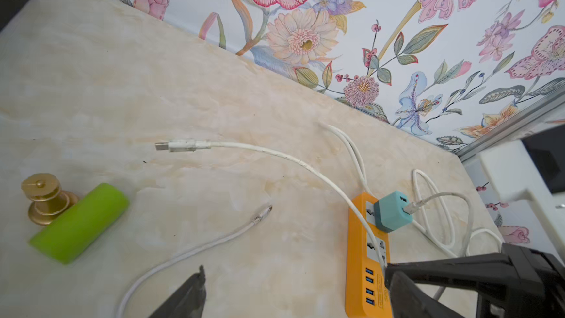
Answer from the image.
Input: To grab the green cylinder at (65,237) from the side while staying clear of the orange power strip, approach from its left or right side, camera's view?
Output: left
Input: If a push sent the green cylinder at (65,237) sliding toward the orange power strip, which direction would it head from the camera's viewpoint, left or right?
Output: right
Input: If this image were split down the middle into two tiles, which tile would lack the teal charger block at (392,218), right or left?
Output: left
Input: In a coordinate system for this image where y increases upward, would the orange power strip get a lower y value than the green cylinder at (65,237)?
Output: yes
Input: Sliding a ruler held flat across the picture from its bottom edge upward, which of the orange power strip or the teal charger block at (392,218) does the ruler reach first?
Output: the orange power strip
